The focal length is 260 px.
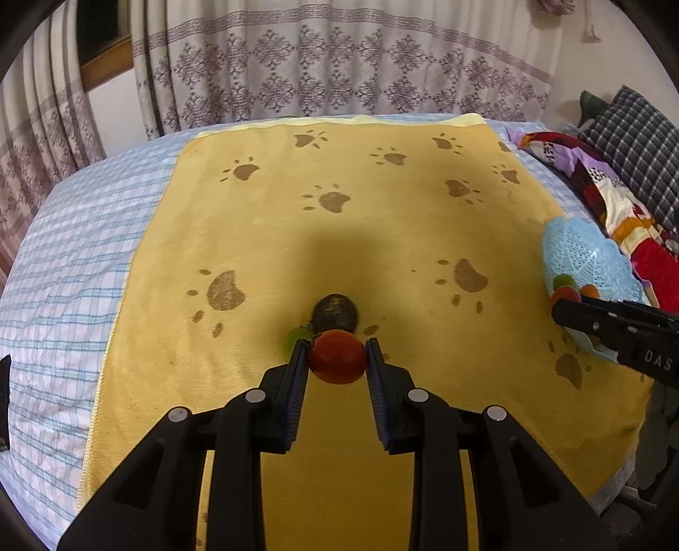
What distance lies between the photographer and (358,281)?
252mm

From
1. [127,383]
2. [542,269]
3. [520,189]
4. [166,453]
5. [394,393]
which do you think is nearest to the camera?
[166,453]

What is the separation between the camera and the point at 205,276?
0.239 metres

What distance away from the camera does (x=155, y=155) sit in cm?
40.0

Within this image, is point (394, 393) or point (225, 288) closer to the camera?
point (394, 393)

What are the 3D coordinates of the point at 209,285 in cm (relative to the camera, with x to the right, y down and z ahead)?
(-12.5, 0.5, 23.4)

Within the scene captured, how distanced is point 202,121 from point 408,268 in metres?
0.715

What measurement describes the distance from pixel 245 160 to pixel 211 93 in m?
0.512

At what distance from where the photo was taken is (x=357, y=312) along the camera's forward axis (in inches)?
9.16

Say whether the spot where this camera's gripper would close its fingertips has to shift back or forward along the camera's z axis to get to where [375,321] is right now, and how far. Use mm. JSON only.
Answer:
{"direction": "forward", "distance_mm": 99}

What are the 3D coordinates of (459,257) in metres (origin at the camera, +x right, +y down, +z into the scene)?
(0.140, -0.026, 0.274)

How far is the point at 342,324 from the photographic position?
208 mm

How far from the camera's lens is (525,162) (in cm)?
45.3

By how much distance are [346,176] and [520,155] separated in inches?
18.94

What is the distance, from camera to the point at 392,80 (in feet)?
2.229

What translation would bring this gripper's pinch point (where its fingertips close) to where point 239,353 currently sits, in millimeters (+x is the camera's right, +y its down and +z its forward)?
(-81, 26, 70)

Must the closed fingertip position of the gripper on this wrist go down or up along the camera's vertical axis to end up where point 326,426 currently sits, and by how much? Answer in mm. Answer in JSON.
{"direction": "down", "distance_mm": 74}

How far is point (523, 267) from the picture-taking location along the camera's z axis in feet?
0.865

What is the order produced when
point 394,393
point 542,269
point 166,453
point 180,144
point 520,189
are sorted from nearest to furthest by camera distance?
1. point 166,453
2. point 394,393
3. point 542,269
4. point 520,189
5. point 180,144

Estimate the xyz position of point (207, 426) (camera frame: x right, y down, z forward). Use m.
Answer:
(-0.043, 0.048, 0.068)

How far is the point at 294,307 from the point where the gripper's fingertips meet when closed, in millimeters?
107

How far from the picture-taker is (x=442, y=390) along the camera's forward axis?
18.9 centimetres

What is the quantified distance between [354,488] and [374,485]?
0.048 ft

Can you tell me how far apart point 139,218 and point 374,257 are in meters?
0.351

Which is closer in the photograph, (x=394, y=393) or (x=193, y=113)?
(x=394, y=393)

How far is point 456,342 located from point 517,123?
0.783 metres

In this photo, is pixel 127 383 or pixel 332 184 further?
pixel 332 184
